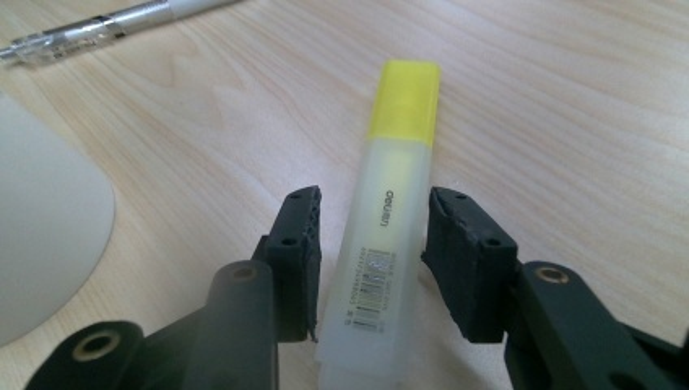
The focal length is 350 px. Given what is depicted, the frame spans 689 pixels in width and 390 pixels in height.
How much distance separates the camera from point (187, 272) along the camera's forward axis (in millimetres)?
126

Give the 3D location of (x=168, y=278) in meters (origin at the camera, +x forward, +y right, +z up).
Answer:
(0.125, -0.063, -0.030)

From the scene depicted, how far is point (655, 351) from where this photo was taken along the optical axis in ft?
0.186

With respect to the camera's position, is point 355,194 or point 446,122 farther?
point 446,122

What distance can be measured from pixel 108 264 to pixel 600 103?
0.665 ft

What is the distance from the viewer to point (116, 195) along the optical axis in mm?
145

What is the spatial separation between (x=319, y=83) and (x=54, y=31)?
151mm

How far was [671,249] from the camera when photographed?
0.113 m

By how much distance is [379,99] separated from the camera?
0.135 m

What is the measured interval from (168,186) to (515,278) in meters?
0.131

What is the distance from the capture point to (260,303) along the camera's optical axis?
0.060 metres

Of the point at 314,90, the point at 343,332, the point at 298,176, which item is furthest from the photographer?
the point at 314,90

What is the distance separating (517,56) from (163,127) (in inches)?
6.49

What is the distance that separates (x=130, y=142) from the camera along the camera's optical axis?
0.159m

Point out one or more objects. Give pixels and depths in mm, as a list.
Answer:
- cup wall [51,244]: 111 mm
- highlighter [390,220]: 110 mm

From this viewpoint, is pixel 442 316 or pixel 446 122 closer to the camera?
pixel 442 316

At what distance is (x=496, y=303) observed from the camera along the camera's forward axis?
0.073 meters

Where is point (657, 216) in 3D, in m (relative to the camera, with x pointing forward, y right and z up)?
(0.118, 0.106, -0.008)
